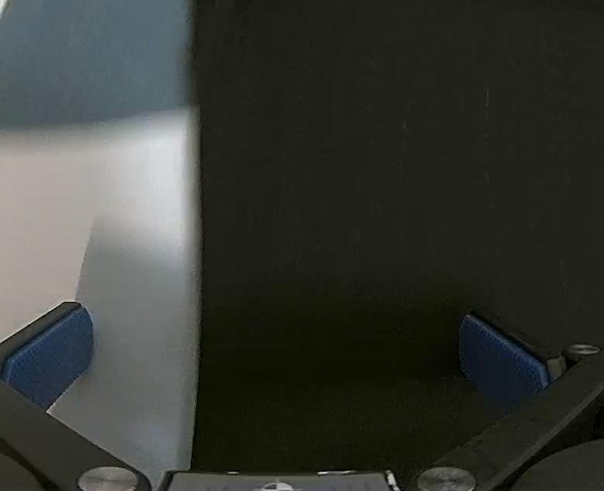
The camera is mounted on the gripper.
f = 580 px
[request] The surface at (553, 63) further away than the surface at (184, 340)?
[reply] yes
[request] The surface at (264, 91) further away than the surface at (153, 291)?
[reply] yes
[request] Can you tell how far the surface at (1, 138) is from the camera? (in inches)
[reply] The depth is 6.3 inches.
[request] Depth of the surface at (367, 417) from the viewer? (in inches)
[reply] Maybe 5.9 inches.
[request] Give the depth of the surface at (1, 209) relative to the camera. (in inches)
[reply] The depth is 6.0 inches.
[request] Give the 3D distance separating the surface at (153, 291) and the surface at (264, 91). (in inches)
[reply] That's roughly 2.8 inches.
